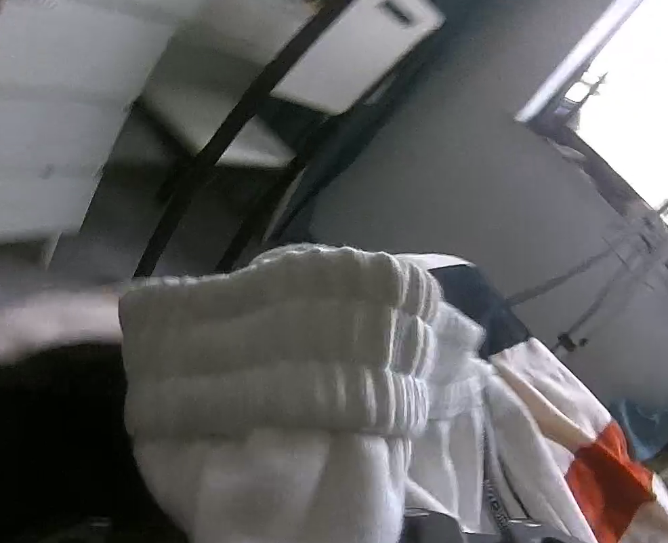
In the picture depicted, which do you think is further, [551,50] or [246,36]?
[551,50]

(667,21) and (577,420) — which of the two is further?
(667,21)

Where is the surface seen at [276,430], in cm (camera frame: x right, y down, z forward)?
(-1.0, 2.7, 8.4)

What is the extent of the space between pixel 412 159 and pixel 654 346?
1.020 m

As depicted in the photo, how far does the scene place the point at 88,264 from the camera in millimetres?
1182

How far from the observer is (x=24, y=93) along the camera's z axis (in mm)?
725

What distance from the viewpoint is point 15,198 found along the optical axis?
2.869ft

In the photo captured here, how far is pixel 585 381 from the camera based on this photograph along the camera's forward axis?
1418mm

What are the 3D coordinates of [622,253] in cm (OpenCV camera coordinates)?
(81.9, -8.3, 126.9)

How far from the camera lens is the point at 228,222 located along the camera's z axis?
168.3 cm

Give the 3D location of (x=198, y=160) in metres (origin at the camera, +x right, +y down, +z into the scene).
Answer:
(-0.290, -0.249, 1.054)

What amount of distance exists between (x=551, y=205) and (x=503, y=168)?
201 millimetres

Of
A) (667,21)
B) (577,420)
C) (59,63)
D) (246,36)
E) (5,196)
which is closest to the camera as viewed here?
(577,420)

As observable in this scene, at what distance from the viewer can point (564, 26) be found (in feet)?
4.769

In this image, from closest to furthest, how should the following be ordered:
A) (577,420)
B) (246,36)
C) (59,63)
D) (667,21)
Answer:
(577,420) < (59,63) < (246,36) < (667,21)

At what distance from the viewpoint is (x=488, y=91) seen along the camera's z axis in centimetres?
160.1

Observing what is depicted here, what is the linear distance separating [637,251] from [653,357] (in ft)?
1.205

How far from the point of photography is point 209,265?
4.799ft

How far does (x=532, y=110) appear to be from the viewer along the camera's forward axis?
5.099 feet

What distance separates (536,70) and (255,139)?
38.62 inches

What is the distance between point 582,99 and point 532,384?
5.003 ft

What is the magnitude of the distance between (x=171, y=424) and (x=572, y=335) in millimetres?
1520
